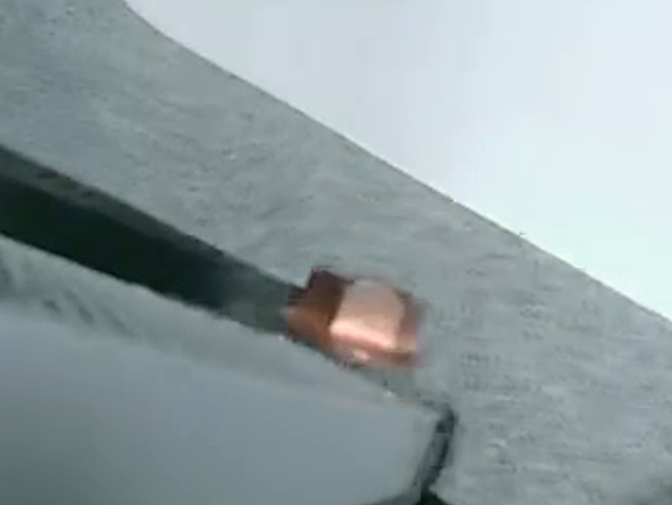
Prompt: How far off is the spot at column 475, row 316 from the spot at column 275, row 141 in cm?
Response: 20.6

Prompt: Find the depth of the spot at column 442, row 1. Report lengths in cm.
Response: 55.6

Prompt: Say the depth of the spot at column 631, row 139. Report lengths in cm.
Response: 50.1

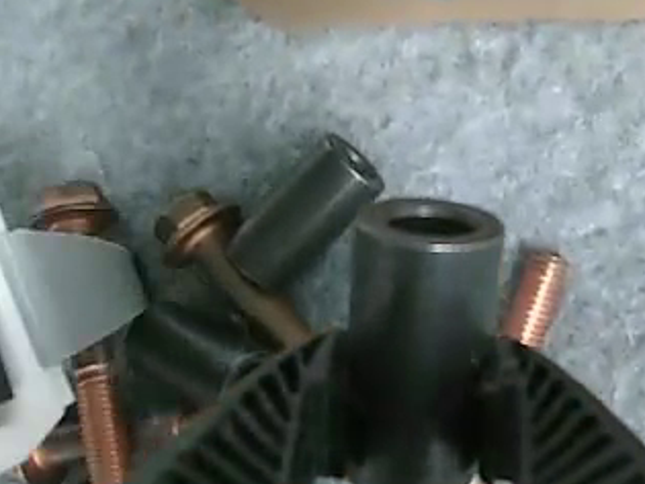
Prompt: How far off is the spot at column 132, row 187 from the spot at column 60, row 154 in cm?
Response: 2.5

Prompt: Find the depth of the spot at column 277, row 269. Report lengths in cm.
Response: 20.7

Prompt: Say the depth of the spot at column 205, row 339. Report lengths in cm.
Response: 21.4

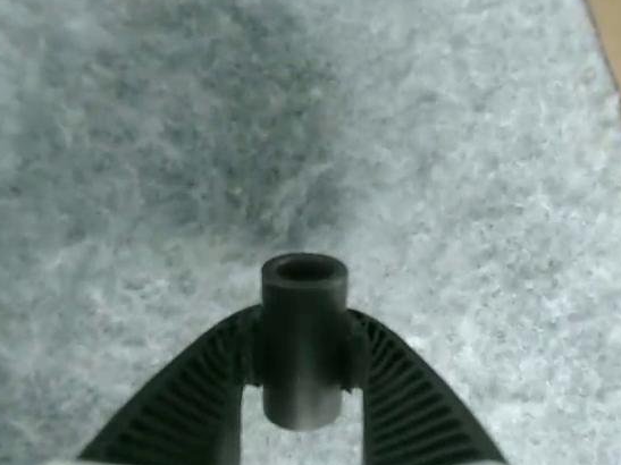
Prompt: How far off is the spot at column 215, row 83 from the spot at column 216, row 450 in cm?
Response: 10.4

Prompt: Find the depth of the spot at column 456, row 428. Report lengths in cm.
Response: 8.6

Prompt: Say the depth of the spot at column 475, row 148. Report lengths in cm.
Response: 17.0

